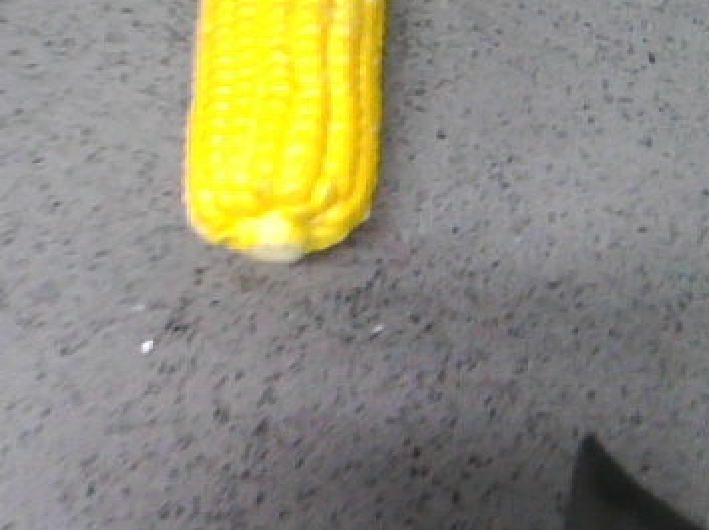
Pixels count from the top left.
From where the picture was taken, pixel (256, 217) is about 24.2 cm away.
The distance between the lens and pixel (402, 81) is 29.7 cm.
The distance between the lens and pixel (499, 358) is 27.9 cm.
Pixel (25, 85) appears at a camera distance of 27.9 cm.
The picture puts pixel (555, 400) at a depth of 27.8 cm.
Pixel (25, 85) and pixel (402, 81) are 11.0 cm apart.
